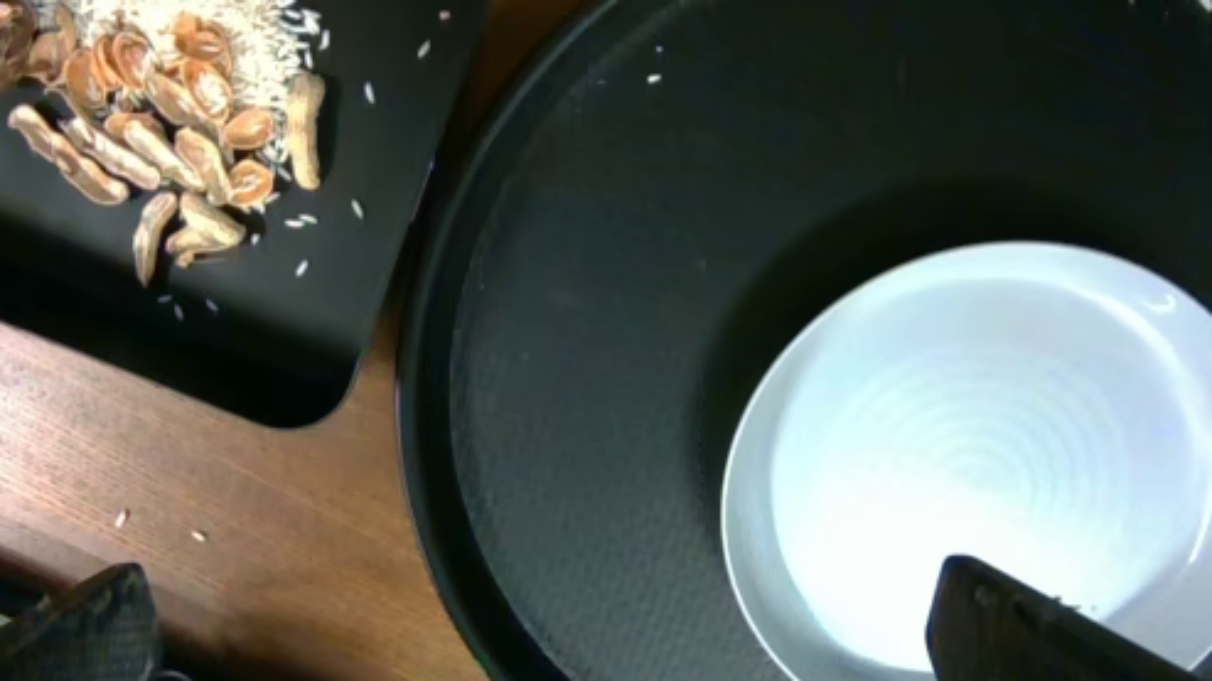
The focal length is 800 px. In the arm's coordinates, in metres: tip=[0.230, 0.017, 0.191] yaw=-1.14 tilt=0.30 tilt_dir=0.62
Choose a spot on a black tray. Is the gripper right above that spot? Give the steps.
Black tray: at (950, 62)
Going straight down, the gripper lands at: (581, 327)
Offset right in the picture: about 0.124 m
Offset up in the picture: about 0.094 m
Picture right, in the arm's axes = (cos(yaw), sin(yaw)) = (cos(-1.14), sin(-1.14)) = (0.418, -0.909)
Picture up, in the arm's axes = (-sin(yaw), cos(yaw)) = (0.909, 0.418)
Move = offset right * picture right + offset up * picture up = 0.124 * (0.418, -0.909) + 0.094 * (0.909, 0.418) = (0.137, -0.073) m
Target = tip + move = (0.230, 0.017) + (0.137, -0.073) = (0.367, -0.056) m
Distance to move = sqrt(0.137^2 + (-0.073)^2) = 0.155 m
Lined up (within 0.02 m)? 0.155 >= 0.02, so no
